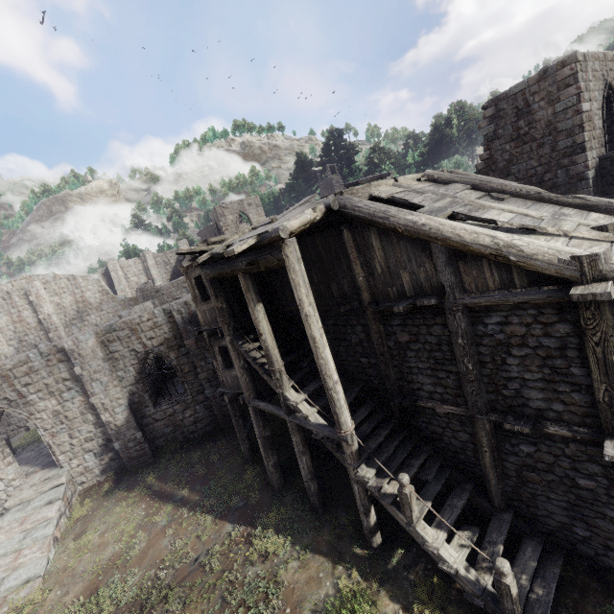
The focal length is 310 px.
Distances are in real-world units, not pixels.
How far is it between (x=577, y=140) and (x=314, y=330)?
16.3 m

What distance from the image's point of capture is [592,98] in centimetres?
1412

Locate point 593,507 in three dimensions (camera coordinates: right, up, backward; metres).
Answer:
(5.99, -4.18, -6.42)

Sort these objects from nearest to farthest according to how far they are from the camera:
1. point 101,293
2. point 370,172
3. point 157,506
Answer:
point 157,506 < point 101,293 < point 370,172

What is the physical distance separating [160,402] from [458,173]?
59.1 ft

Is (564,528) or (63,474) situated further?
(63,474)

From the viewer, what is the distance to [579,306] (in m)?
5.38

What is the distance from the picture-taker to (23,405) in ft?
47.6

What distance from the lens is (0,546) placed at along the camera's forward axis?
1269cm

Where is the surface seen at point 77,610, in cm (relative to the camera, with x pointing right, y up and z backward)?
(-774, -1022, -1034)

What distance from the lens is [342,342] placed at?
10.1m

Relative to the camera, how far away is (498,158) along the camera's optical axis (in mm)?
17250

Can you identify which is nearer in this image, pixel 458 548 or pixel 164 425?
pixel 458 548

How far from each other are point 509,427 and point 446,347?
207 cm

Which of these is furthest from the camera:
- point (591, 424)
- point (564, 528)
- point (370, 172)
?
point (370, 172)

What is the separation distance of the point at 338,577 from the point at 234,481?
21.8ft

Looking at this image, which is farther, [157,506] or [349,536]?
[157,506]

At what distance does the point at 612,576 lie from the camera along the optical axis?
21.3 feet

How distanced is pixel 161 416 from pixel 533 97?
2485 centimetres

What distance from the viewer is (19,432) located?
2298cm

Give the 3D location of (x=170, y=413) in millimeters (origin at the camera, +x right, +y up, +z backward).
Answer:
(-7375, -5719, -16562)

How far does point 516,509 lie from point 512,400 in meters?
3.20

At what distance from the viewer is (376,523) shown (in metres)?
8.60
